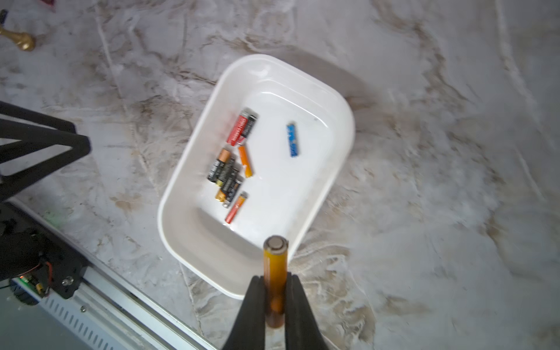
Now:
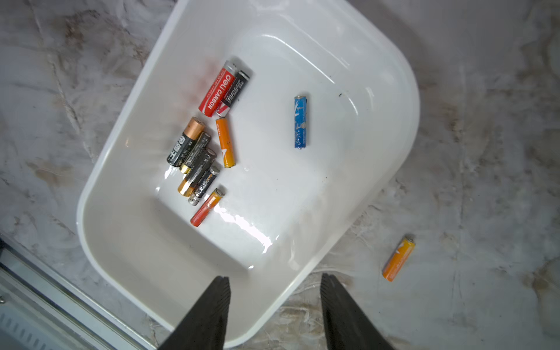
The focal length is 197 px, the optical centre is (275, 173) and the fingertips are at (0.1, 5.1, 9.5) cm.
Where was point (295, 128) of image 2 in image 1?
[289, 144]
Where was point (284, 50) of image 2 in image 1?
[277, 99]
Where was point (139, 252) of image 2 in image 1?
[192, 242]
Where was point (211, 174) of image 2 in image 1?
[237, 183]
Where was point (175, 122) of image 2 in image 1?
[211, 152]
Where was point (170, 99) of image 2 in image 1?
[210, 138]
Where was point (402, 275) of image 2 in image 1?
[386, 240]
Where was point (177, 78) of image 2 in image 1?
[214, 124]
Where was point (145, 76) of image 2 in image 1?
[199, 124]
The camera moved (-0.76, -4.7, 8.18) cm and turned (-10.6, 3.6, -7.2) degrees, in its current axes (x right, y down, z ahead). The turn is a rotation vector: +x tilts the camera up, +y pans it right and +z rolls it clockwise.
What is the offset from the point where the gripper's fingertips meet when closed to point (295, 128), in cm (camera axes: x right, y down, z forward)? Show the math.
Match in image 1: (289, 144)
Lens distortion: small
With the camera's turn undone = (289, 144) rotated by (10.6, -3.6, 7.2) degrees = (283, 107)
Parallax in y = 107 − 128 = -21 px
Pixels from centre = 107 − 173 = -66 px
Depth = (focal length × move down − pixels from centre × move ahead) ÷ parallax = (197 × (-4.7) − (-66) × 8.18) ÷ (-21) = (-925.9 − (-539.88)) ÷ (-21) = -386.02 ÷ (-21) = 18.4 cm
Right of the camera ≈ 1.8 cm
Down from the camera ≈ -4.0 cm
Offset = (right, down, depth) − fingertips = (1.8, -4.0, 18.4) − (0.1, 5.1, 9.5) = (1.7, -9.1, 8.9) cm
Would the fingertips close on that exact spot? no
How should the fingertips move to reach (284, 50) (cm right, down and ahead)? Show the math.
Match in image 1: (277, 99)
Lens distortion: small
With the camera's turn undone = (277, 99) rotated by (10.6, -3.6, 7.2) degrees = (277, 54)
Parallax in x = 277 − 284 = -7 px, too small to triangulate
Estimated depth ≈ 17.4 cm
Right of the camera ≈ 0.8 cm
Down from the camera ≈ -10.2 cm
Offset = (right, down, depth) − fingertips = (0.8, -10.2, 17.4) − (0.1, 5.1, 9.5) = (0.7, -15.3, 7.9) cm
Would the fingertips close on that exact spot? no
